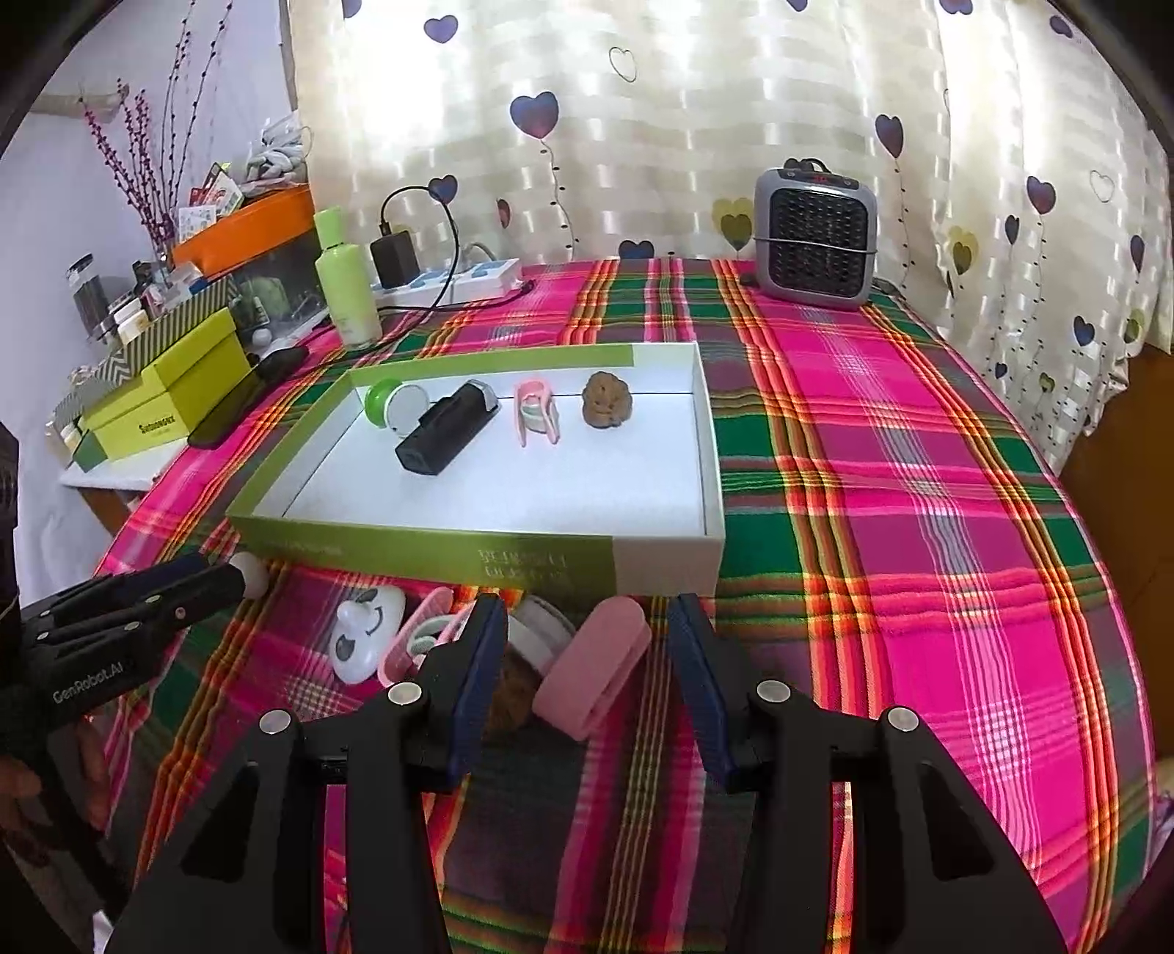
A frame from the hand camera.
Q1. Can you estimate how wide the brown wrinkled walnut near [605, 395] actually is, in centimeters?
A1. The brown wrinkled walnut near [605, 395]: about 2.6 cm.

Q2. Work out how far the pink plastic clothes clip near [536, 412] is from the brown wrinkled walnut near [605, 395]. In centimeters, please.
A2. About 4.0 cm.

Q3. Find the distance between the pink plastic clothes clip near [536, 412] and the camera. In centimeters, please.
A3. That's 24.5 cm.

